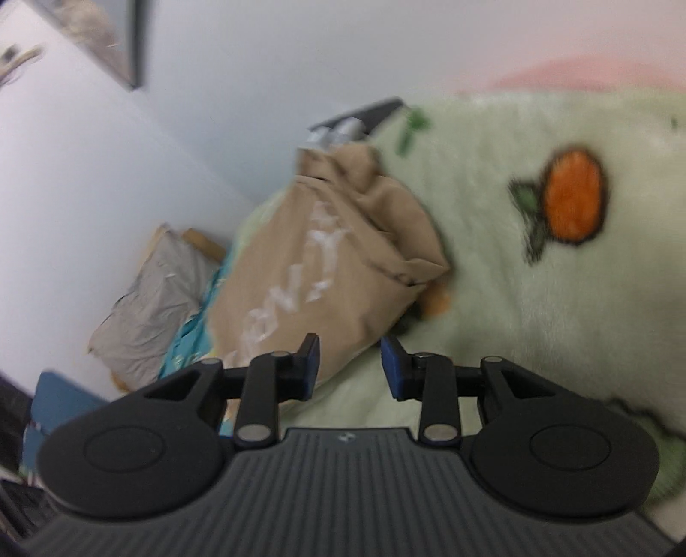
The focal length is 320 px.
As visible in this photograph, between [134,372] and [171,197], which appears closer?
[134,372]

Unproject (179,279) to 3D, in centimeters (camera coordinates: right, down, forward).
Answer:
(-69.2, 5.4, 118.0)

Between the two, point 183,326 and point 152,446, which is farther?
point 183,326

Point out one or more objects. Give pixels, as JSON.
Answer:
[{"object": "blanket", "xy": [536, 321]}]

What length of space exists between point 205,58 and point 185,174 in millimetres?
840

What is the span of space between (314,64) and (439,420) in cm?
56.4

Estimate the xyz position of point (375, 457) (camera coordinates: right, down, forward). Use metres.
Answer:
(0.005, 0.035, 0.050)

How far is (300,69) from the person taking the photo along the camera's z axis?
49.7 centimetres

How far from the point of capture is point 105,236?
114.8 cm

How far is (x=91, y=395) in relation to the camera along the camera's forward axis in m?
1.173

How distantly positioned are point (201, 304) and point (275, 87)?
913 millimetres

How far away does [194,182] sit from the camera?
1333 mm

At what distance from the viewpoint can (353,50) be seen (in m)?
0.398

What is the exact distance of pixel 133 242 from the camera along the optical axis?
1230mm

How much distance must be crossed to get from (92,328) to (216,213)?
873mm

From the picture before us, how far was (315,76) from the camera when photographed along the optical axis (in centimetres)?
49.8

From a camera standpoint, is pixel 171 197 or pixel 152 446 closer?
pixel 152 446

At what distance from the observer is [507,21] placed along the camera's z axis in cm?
23.3
